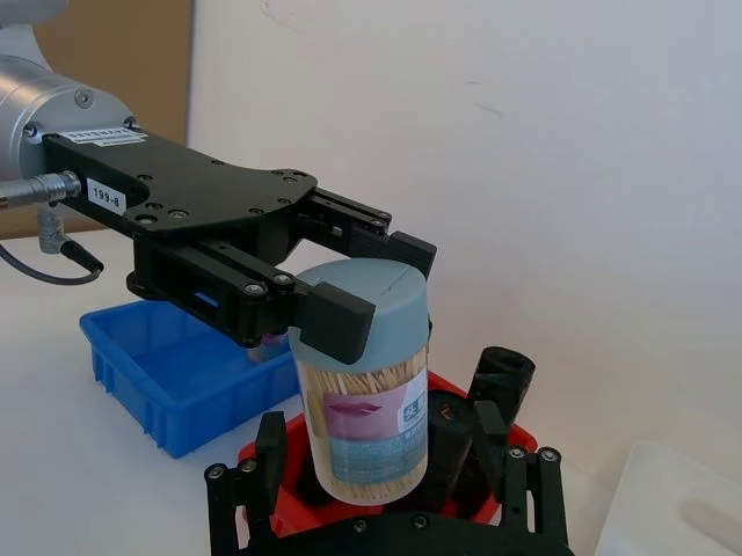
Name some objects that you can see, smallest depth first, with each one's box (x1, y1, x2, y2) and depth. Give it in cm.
- black cylindrical object: [420, 390, 474, 512], 31.2 cm
- red plastic bin: [238, 373, 538, 536], 31.9 cm
- black cylindrical object: [468, 346, 536, 429], 37.9 cm
- white plastic tray: [596, 442, 742, 556], 40.9 cm
- blue plastic bin: [80, 301, 299, 458], 50.9 cm

